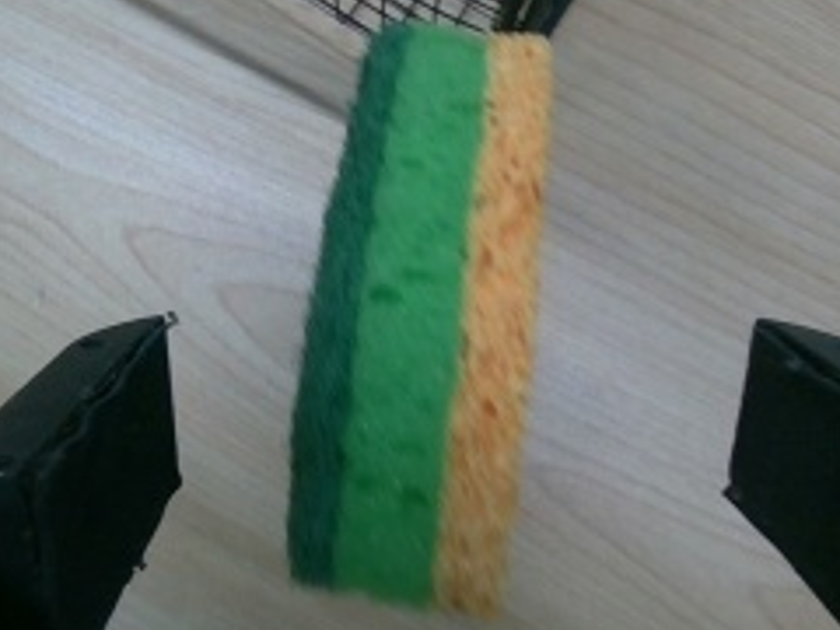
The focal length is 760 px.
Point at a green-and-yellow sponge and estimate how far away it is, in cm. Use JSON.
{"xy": [418, 369], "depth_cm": 8.5}
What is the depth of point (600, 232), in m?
0.20
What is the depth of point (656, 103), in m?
0.20
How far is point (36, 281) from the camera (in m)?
0.19
